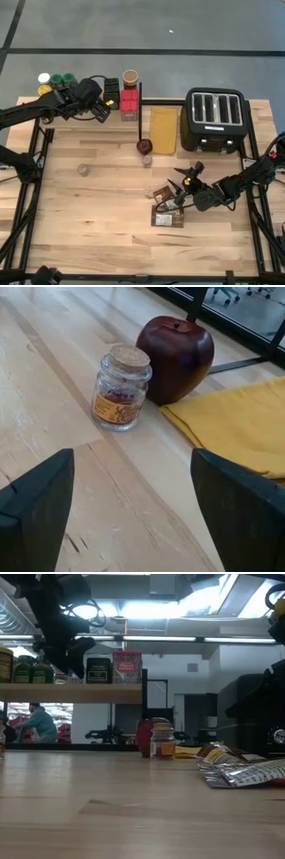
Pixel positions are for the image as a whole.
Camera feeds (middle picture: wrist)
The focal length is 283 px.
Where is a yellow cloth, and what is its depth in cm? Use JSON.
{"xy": [275, 424], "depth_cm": 27.0}
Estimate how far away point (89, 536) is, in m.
0.157
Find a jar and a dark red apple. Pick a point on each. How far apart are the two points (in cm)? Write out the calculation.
Jar: at (122, 387), depth: about 20.4 cm
Dark red apple: at (177, 357), depth: about 22.3 cm
Offset across the image: about 5.2 cm
Depth offset = 22.3 - 20.4 = 1.9 cm
Distance = sqrt(offset across the image^2 + depth offset^2) = sqrt(5.2^2 + 1.9^2) = 5.5 cm
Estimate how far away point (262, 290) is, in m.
3.888
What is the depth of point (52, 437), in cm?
20.9
